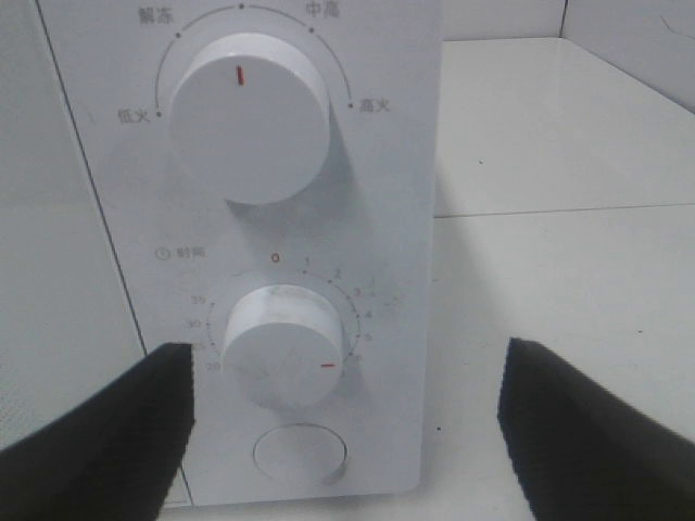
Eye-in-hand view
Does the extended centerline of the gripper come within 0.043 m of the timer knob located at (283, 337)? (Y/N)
Y.
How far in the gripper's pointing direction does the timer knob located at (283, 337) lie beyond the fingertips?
3.5 cm.
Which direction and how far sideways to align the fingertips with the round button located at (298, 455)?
Left: 1.8 cm.
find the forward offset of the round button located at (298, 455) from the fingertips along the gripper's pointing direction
6.5 cm.
